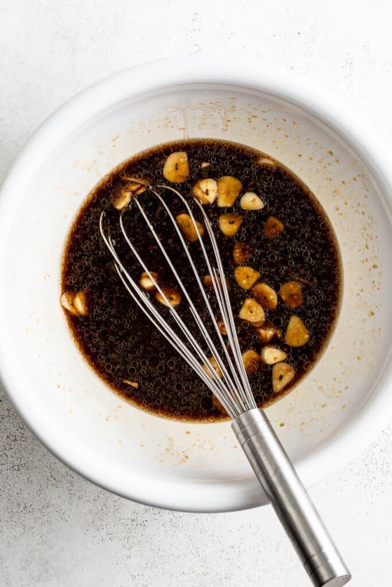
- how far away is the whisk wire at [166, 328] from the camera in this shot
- Around 17.3 inches.
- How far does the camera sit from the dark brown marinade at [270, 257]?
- Around 18.2 inches.
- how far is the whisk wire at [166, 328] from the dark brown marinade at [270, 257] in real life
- Around 3.0 inches.
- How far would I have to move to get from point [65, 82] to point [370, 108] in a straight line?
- Around 7.0 inches.
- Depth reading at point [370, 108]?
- Around 18.1 inches.
